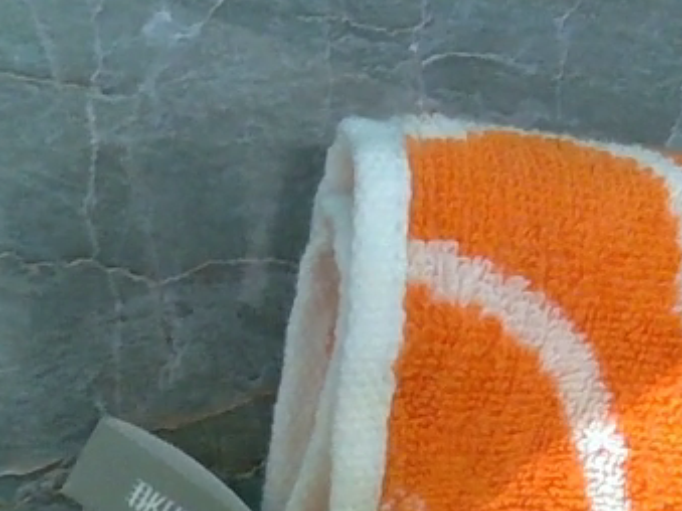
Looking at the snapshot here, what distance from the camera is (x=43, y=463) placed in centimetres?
10.4

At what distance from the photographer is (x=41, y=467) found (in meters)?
0.104

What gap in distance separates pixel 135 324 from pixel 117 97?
0.030m

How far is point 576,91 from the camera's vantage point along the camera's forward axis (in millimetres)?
122

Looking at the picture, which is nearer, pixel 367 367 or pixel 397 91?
pixel 367 367

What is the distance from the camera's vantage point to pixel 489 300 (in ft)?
0.328

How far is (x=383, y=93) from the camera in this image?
0.115 metres

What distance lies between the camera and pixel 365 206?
0.094m

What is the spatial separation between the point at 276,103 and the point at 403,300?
0.034 m

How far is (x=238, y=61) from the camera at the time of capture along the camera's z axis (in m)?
0.109

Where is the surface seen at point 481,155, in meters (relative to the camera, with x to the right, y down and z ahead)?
(0.018, -0.013, 0.102)

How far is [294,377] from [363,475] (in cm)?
2.0

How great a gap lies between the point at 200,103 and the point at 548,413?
0.062 meters

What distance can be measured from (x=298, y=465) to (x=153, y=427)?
2.1 cm

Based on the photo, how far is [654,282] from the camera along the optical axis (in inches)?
4.17

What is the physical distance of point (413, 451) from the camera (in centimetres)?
9.8

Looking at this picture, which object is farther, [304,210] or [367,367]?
[304,210]

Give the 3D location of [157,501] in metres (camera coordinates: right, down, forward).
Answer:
(-0.024, 0.033, 0.104)

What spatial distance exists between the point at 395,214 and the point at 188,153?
1.25 inches

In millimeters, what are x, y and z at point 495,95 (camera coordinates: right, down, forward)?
(23, -24, 119)
